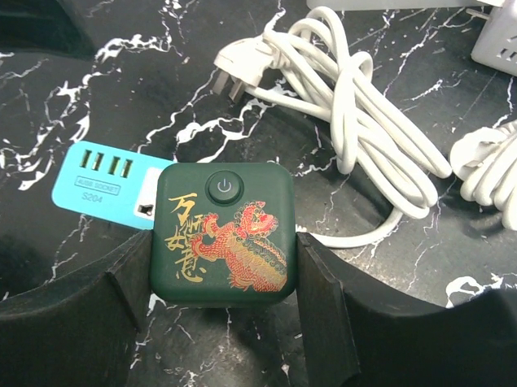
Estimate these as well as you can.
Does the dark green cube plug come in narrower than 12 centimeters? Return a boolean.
True
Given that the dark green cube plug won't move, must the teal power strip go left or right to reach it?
Right
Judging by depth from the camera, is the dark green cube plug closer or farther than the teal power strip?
Closer
